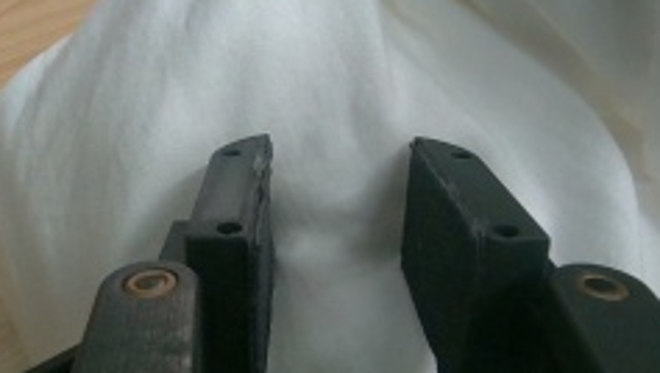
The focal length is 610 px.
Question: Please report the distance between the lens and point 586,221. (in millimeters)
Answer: Roughly 118 mm.

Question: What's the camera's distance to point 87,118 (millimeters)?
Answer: Roughly 115 mm.

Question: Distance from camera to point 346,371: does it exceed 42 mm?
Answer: Yes.

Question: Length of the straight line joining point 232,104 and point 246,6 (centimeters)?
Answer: Roughly 2.1 cm.

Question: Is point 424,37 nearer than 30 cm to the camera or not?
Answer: Yes.

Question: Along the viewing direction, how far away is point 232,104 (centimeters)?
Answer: Roughly 11.3 cm.

